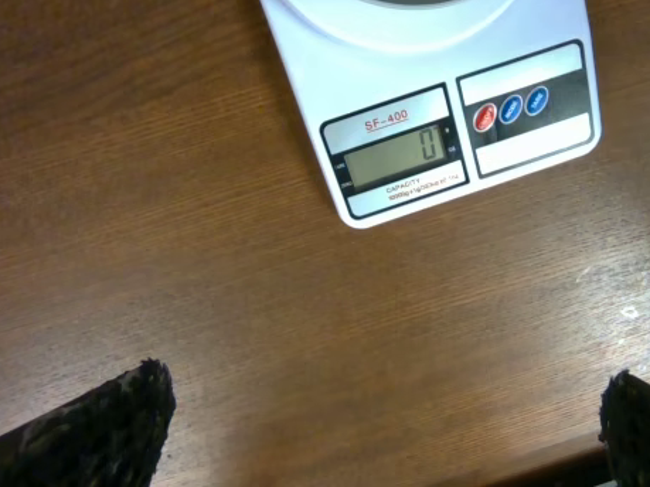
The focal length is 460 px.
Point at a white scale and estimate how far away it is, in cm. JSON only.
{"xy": [441, 64], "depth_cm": 23.0}
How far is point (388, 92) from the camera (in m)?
0.231
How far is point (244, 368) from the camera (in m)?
0.288
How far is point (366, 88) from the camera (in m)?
0.229
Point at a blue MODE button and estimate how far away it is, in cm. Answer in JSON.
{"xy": [538, 98], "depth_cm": 24.2}
